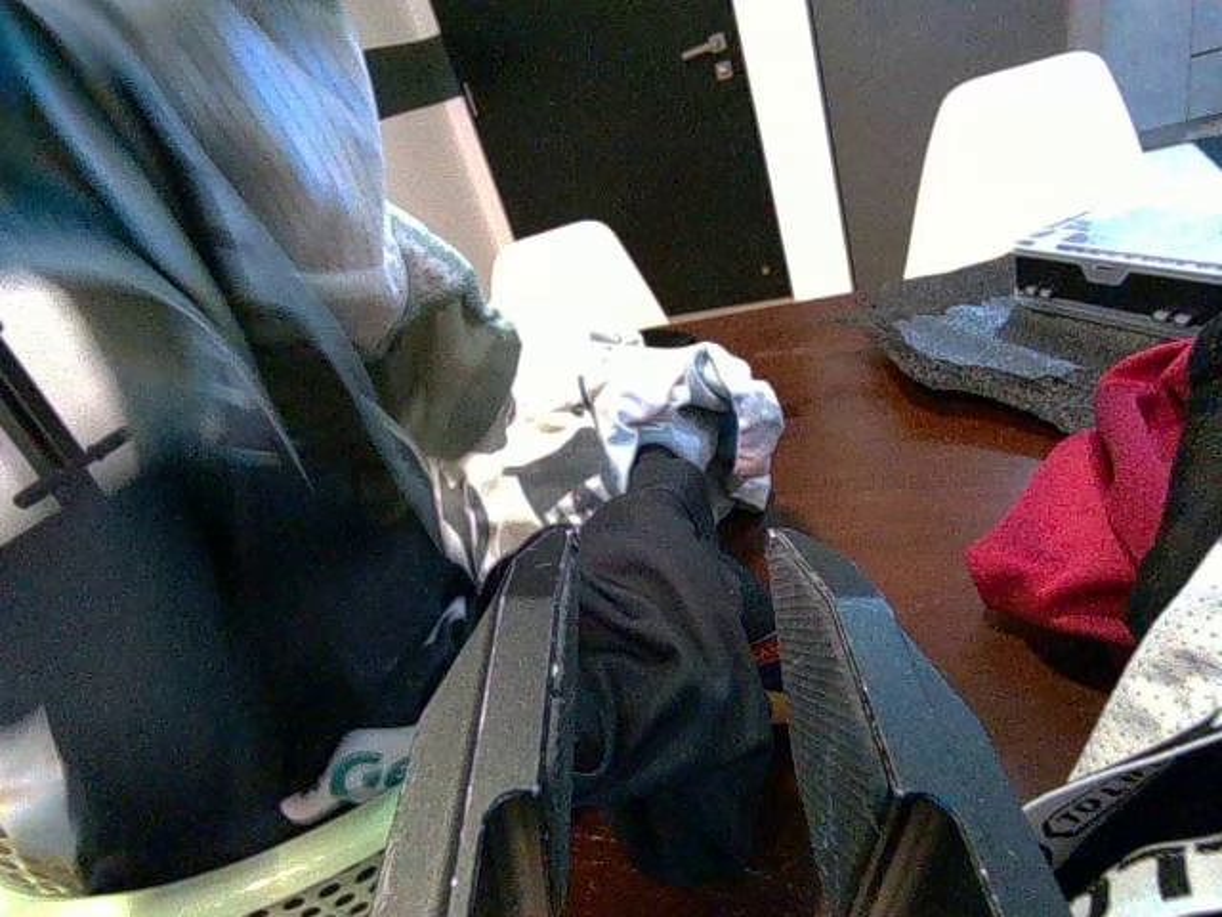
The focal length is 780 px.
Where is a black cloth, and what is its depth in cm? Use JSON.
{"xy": [659, 667], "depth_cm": 20.5}
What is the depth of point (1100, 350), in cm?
41.3
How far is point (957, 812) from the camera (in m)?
0.065
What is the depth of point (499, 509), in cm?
27.6
